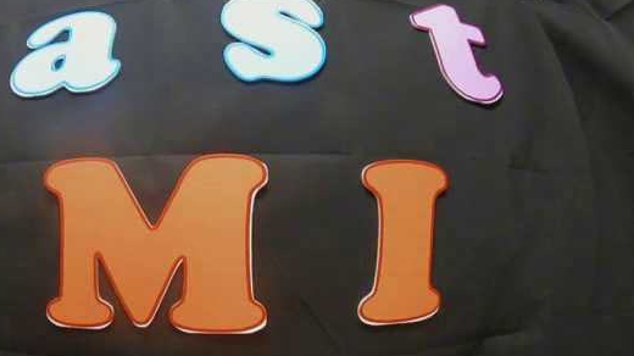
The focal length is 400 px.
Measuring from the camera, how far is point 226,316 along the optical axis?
0.563 m

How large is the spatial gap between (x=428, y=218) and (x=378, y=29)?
0.420 meters

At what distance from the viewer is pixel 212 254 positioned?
574mm

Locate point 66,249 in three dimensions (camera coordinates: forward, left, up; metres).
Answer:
(0.532, 0.403, -0.126)

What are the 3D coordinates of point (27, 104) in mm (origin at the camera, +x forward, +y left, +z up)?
(575, 516, 182)

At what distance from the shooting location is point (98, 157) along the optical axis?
57.7 centimetres

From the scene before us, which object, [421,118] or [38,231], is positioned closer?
[38,231]

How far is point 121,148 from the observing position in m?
0.588

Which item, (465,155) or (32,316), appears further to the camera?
(465,155)

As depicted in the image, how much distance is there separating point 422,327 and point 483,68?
0.599 meters

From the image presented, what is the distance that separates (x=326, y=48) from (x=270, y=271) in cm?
46.3

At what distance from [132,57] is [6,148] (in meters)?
0.304

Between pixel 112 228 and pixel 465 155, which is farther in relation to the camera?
pixel 465 155

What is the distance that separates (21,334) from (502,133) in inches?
40.33

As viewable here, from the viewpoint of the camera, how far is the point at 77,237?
0.539 metres

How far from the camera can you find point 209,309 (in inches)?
22.03

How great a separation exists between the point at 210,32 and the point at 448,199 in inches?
21.44

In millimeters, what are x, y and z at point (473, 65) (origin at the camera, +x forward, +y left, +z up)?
(770, -356, 278)

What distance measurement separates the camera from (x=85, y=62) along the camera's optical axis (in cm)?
62.3

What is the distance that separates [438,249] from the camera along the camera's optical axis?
661mm

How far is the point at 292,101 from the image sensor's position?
0.657 metres
